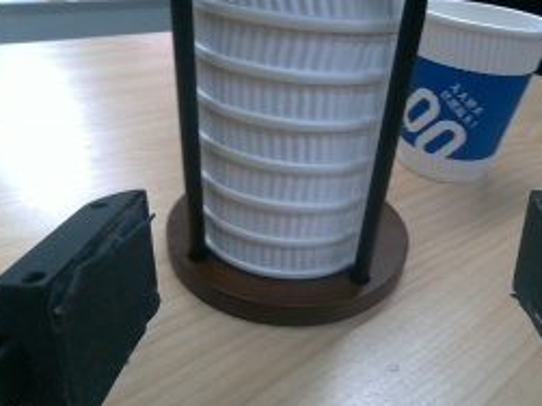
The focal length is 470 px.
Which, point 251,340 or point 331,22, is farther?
point 251,340

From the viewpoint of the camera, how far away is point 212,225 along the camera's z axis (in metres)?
0.182

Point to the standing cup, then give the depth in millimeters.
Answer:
[469, 93], 243 millimeters

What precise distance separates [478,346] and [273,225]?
0.089 meters

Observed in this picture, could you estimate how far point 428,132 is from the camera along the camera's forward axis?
0.874 feet

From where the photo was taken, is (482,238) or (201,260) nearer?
(201,260)

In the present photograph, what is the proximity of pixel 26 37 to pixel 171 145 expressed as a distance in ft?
5.296

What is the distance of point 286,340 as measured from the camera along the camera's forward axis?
0.167 m

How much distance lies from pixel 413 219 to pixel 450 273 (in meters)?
0.044

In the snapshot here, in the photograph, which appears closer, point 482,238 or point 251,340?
point 251,340

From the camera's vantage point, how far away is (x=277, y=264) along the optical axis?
0.575ft

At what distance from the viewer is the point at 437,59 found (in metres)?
0.245

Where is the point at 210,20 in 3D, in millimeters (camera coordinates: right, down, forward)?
(-18, -54, 144)

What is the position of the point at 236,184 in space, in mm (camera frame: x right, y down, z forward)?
(-11, -6, 164)

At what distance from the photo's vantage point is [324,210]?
0.162 metres

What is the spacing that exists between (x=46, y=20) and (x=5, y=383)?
1831 mm

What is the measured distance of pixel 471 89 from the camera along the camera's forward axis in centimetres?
24.2

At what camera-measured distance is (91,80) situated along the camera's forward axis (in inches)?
15.19
